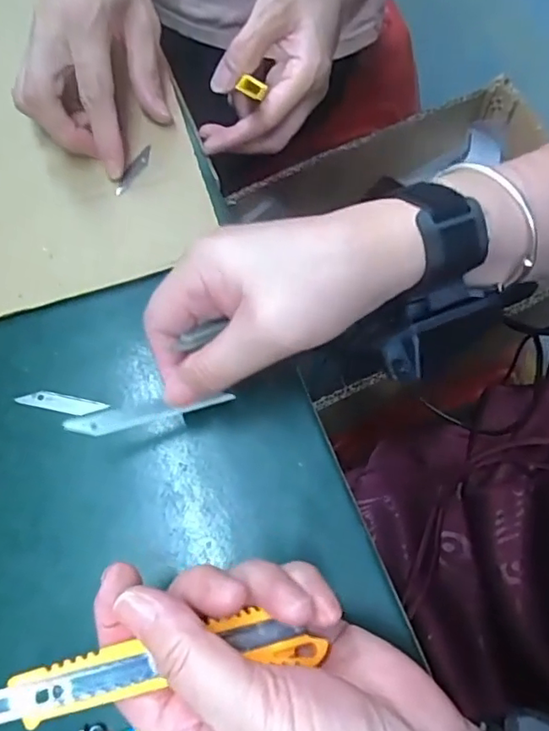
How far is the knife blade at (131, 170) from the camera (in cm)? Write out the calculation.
Endpoints: (150, 151), (115, 190)
Real size ≈ 3.4 cm
Size in the image = √((150 - 115)² + (190 - 151)²) = 52 px
Focal length ≈ 570 px
Distance from the camera = focal length × real size / size in the image = 570 × 3.4 / 52 = 37.3 cm
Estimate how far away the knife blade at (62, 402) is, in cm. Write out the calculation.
Endpoints: (14, 400), (110, 407)
Real size ≈ 5.2 cm
Size in the image = √((110 - 14)² + (407 - 400)²) = 96 px
Distance from the camera = focal length × real size / size in the image = 570 × 5.2 / 96 = 30.9 cm
